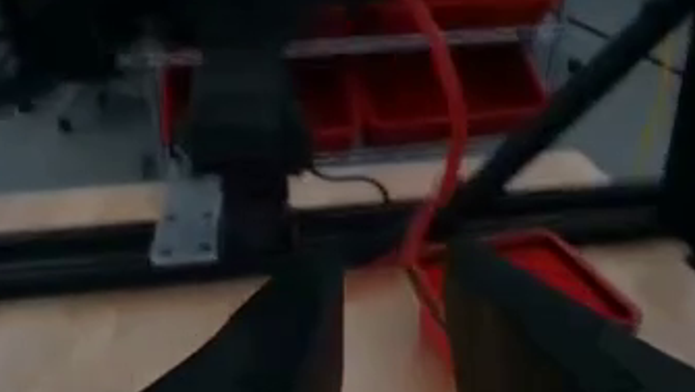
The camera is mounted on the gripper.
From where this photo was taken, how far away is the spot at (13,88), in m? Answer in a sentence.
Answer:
From the lens, the spot at (13,88) is about 0.133 m away.
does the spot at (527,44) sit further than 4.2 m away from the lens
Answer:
No
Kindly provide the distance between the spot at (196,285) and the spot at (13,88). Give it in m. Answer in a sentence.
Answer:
The vector from the spot at (196,285) to the spot at (13,88) has a length of 0.404 m.
